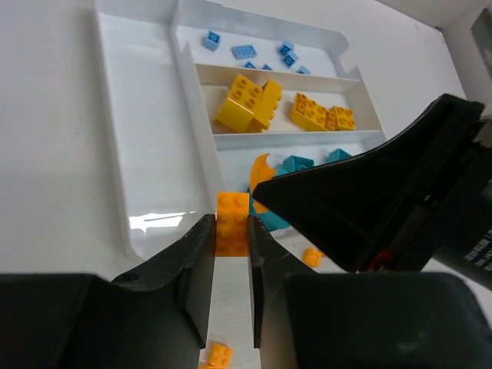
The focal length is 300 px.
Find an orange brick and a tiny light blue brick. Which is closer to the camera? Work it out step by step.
Orange brick: at (233, 204), depth ≈ 15.1 cm
Tiny light blue brick: at (290, 58), depth ≈ 40.3 cm
Depths: 15.1 < 40.3
Closer: orange brick
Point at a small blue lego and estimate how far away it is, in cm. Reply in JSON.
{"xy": [244, 51], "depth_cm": 37.6}
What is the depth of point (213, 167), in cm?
28.1
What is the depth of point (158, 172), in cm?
28.2
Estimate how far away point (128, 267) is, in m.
0.248
